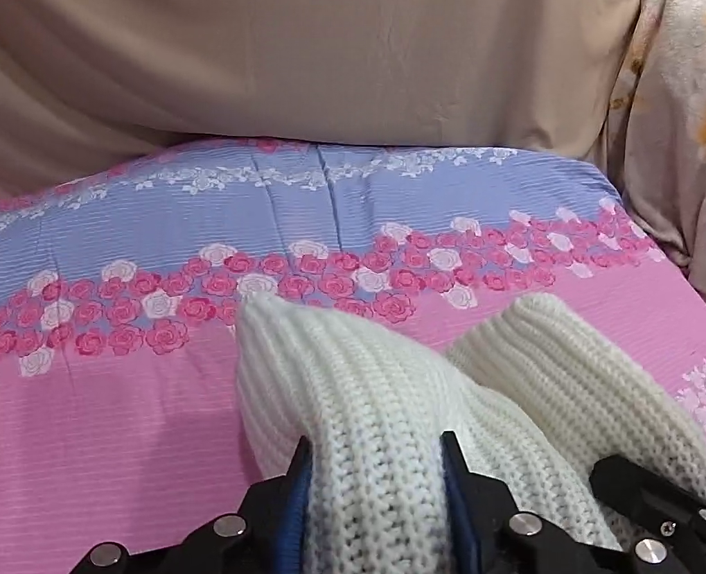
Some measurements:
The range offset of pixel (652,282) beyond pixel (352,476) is 39 cm.
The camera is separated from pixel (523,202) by 57 cm.
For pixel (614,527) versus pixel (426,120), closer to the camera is pixel (614,527).
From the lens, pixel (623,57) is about 60 cm away.
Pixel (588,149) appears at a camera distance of 67 cm.
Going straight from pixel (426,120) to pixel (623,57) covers 44 cm.
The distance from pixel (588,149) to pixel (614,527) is 74 cm.
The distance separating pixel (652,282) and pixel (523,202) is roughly 22 cm.
